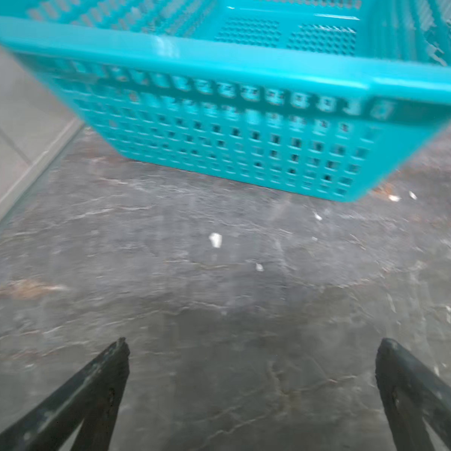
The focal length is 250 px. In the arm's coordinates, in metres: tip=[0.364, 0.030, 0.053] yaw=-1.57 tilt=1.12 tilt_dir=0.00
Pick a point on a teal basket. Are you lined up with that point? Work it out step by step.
Teal basket: pixel (154, 61)
Where the gripper would land, going straight down: (253, 373)
Gap right in the picture: about -0.033 m
Gap up in the picture: about 0.074 m
Picture right, in the arm's axes = (cos(yaw), sin(yaw)) = (cos(-1.57), sin(-1.57)) = (0.001, -1.000)
Picture up, in the arm's axes = (-sin(yaw), cos(yaw)) = (1.000, 0.001)
Move = gap right * picture right + gap up * picture up = -0.033 * (0.001, -1.000) + 0.074 * (1.000, 0.001) = (0.074, 0.033) m
Target = tip + move = (0.364, 0.030) + (0.074, 0.033) = (0.438, 0.063) m
Distance to move = sqrt(0.074^2 + 0.033^2) = 0.081 m
Lined up (within 0.02 m)? 0.081 >= 0.02, so no
